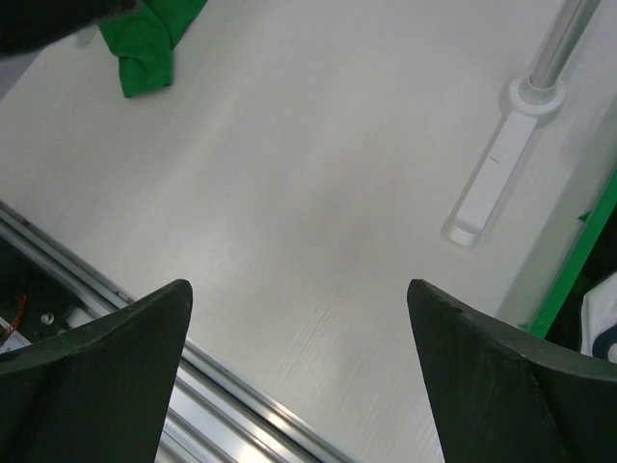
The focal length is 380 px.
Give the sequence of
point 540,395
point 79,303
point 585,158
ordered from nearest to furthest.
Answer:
point 540,395, point 585,158, point 79,303

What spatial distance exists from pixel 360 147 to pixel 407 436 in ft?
1.012

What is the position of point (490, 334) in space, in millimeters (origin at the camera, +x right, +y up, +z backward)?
(44, -24, -92)

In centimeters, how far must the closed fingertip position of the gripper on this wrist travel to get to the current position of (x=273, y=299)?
27.1

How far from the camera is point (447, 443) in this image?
0.109 meters

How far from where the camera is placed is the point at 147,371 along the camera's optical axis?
0.106 metres

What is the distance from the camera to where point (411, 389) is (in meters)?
0.365

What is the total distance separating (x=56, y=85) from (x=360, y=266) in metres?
0.530

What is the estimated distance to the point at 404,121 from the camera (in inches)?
17.40

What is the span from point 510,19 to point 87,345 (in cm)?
55.1

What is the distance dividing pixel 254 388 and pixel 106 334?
33.2 centimetres

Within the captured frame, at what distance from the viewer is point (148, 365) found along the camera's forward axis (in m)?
0.107

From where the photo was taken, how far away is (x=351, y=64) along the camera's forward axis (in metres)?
0.476

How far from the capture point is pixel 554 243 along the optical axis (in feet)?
1.234

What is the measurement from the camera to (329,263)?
1.352 feet

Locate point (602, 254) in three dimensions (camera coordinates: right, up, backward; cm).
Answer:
(26.7, -1.8, -33.9)

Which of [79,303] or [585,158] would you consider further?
[79,303]

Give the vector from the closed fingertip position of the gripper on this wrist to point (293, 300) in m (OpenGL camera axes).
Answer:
(-0.012, -0.051, -0.260)

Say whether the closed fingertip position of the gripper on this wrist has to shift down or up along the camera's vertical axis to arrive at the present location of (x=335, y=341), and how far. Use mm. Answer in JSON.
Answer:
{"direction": "down", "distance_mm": 90}

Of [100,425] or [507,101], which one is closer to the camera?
[100,425]

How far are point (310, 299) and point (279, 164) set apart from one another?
0.546ft

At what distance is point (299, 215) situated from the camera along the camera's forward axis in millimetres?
434

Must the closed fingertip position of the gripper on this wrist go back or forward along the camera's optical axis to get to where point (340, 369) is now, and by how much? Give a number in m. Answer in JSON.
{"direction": "forward", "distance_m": 0.232}

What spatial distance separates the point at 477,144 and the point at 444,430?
376 millimetres

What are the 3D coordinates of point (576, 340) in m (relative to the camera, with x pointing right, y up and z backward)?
(0.233, -0.091, -0.324)

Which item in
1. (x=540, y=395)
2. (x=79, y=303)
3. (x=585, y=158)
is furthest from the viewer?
(x=79, y=303)

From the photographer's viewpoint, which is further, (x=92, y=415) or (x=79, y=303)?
(x=79, y=303)
